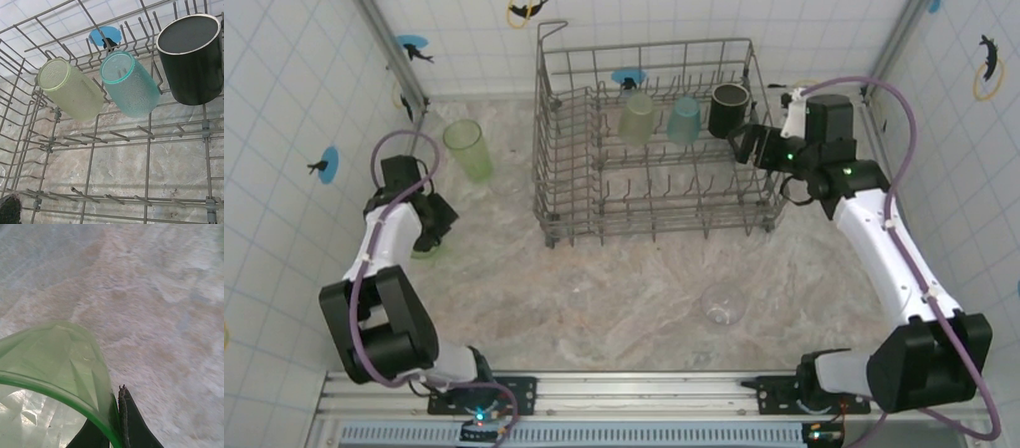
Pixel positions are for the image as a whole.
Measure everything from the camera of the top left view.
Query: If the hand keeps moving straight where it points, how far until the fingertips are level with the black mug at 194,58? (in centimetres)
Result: 20.0 centimetres
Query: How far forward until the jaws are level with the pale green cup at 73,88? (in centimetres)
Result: 26.1 centimetres
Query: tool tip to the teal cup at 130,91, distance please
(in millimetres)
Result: 236 millimetres
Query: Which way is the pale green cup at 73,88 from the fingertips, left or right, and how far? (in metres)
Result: 0.078 metres to the left
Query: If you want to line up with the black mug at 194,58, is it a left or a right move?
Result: right
